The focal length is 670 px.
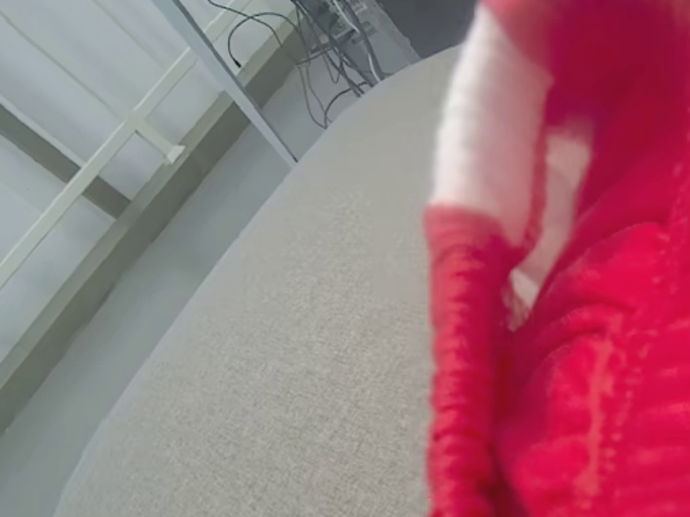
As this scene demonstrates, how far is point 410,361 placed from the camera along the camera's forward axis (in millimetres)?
301

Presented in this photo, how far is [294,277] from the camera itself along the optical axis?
47.7cm

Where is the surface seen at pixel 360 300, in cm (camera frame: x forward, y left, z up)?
(37.8, -0.9, -2.3)

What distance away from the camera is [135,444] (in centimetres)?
49.9

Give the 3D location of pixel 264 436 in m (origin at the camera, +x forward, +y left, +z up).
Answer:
(0.359, 0.041, -0.092)

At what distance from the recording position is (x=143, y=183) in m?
1.886

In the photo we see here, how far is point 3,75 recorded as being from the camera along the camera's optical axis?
1.759m

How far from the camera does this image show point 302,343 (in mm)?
396

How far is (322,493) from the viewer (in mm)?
290

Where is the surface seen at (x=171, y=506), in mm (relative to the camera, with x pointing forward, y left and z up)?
(390, 93, -137)

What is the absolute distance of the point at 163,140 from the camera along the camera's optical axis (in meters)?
1.879

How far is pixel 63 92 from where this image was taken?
180.0 centimetres
